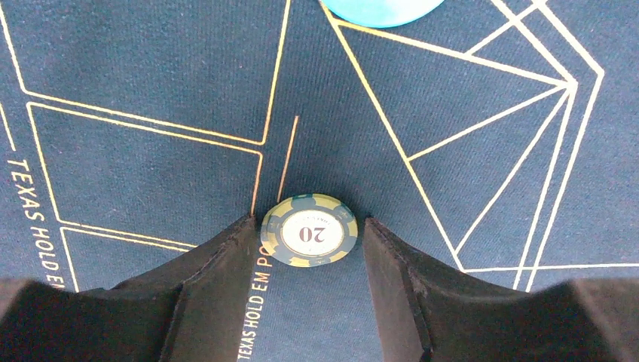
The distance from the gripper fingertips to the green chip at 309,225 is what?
~0.8 centimetres

